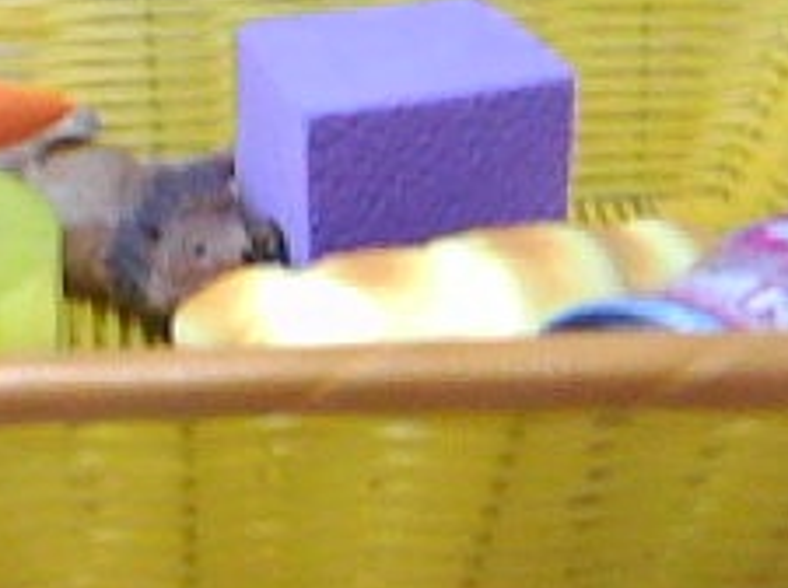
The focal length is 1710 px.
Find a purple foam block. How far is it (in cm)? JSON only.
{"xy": [411, 120], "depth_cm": 34.5}
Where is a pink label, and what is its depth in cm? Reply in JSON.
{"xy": [786, 274], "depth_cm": 27.5}
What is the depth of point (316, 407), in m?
0.207
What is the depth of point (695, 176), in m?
0.458
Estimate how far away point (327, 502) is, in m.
0.223
